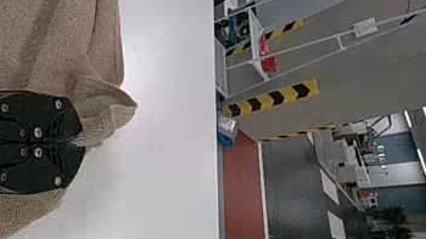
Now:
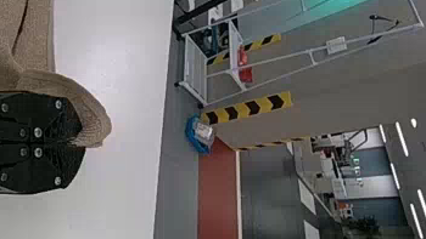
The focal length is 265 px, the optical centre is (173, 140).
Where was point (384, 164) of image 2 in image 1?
[409, 150]
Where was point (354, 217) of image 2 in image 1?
[379, 206]
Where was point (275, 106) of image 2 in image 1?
[300, 95]
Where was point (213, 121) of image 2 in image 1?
[235, 114]
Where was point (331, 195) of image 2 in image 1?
[354, 185]
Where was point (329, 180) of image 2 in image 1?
[352, 168]
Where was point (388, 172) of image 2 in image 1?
[415, 158]
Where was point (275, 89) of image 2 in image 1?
[299, 77]
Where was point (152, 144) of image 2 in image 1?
[209, 140]
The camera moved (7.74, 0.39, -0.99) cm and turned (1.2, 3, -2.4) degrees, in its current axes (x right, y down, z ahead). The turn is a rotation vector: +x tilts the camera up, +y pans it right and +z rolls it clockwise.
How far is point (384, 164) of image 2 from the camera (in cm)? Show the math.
Same point in image 1: (409, 150)
Lens distortion: small
Without the rotation = (409, 150) rotated by (-1.2, -3, 2.4) degrees = (385, 164)
Shift in x = 385 - 384 = 1 px, too small to triangulate
Depth ~ 1181.6 cm
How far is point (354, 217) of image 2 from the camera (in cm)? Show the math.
Same point in image 1: (379, 206)
Lens distortion: small
Without the rotation = (379, 206) rotated by (-1.2, -3, 2.4) degrees = (356, 217)
Shift in x = 356 - 354 = 2 px, too small to triangulate
Depth ~ 1203.8 cm
